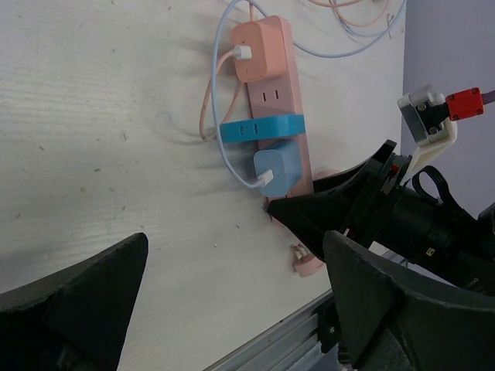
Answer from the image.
Operator: How far is the light blue charger at column 274, row 171 in front of your fingers, counting only the gripper's forward direction? A rough figure will do.
Robot: 108 millimetres.
Operator: Need the left-right offset of the pink charger at column 259, row 50 wrt the fingertips. A rough figure will do.
Robot: Right by 15 millimetres.
Operator: Does reaching the blue plug at column 263, row 127 mean moving the hand left or right?
Robot: Right.
Operator: State whether the light blue charger at column 274, row 171 appears left or right of the gripper.
Robot: Right.
Operator: How far should the end effector advance along its axis to be level with the blue plug at column 263, row 127? A rough figure will do.
Robot: 124 millimetres.
Operator: Tell me how far into the scene the pink charger at column 259, row 50 sits, measured from the camera. A rough figure will do.
Robot: 243 millimetres.
